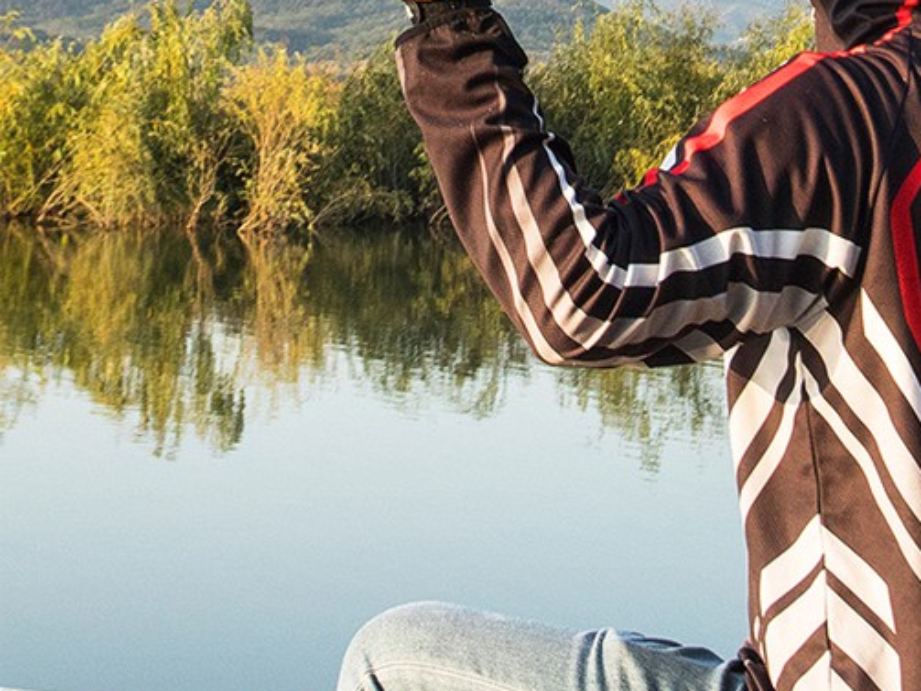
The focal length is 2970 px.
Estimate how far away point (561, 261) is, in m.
2.04
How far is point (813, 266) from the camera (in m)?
2.04
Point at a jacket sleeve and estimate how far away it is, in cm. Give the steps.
Position in the image: (643, 237)
Opposite edges: (409, 109), (845, 277)
Apparent size = √((845 - 409)² + (277 - 109)²) = 467 px
Physical size ≈ 32.3 cm
Distance = focal length · physical size / apparent size = 2970 · 32.3 / 467 = 205.4 cm
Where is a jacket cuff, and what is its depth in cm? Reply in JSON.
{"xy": [449, 4], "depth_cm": 215.2}
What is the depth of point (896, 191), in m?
2.04
